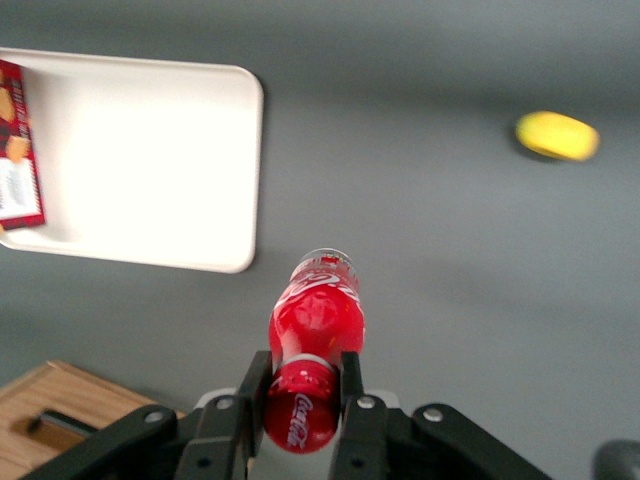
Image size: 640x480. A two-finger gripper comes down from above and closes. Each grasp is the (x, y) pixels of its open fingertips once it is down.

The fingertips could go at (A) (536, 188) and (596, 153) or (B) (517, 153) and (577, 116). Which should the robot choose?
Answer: B

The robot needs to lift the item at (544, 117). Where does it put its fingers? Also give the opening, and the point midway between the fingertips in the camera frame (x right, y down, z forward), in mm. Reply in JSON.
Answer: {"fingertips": [[537, 162], [560, 111]], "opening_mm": 64, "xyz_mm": [276, -127, 469]}

